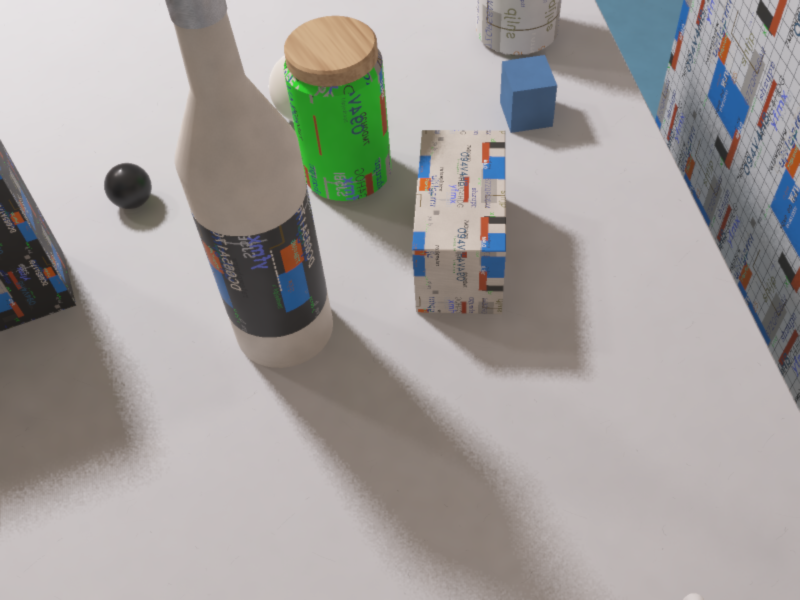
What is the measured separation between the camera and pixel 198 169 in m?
0.51

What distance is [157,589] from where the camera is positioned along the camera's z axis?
22.13 inches

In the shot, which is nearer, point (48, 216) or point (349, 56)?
point (349, 56)

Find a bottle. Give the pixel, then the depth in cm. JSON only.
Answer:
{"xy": [248, 196], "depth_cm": 51.4}

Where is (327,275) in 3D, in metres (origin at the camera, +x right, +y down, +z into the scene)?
(-0.059, -0.020, 0.711)

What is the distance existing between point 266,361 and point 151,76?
1.251 feet

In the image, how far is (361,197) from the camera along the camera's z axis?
752 mm

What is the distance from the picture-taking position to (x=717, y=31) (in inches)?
48.93

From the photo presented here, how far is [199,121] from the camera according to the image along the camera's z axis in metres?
0.49

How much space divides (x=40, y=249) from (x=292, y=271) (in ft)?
0.68

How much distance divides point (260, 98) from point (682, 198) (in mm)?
399

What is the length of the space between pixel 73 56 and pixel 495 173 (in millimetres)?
500

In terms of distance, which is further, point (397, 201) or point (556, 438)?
point (397, 201)

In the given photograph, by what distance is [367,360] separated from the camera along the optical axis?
660 mm

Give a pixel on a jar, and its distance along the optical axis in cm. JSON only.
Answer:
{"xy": [339, 106], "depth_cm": 67.0}

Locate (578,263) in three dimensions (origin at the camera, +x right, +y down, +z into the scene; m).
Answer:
(0.144, -0.029, 0.705)

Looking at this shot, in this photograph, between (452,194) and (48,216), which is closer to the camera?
(452,194)

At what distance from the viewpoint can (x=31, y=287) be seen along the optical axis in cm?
67.2

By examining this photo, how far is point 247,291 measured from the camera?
586mm
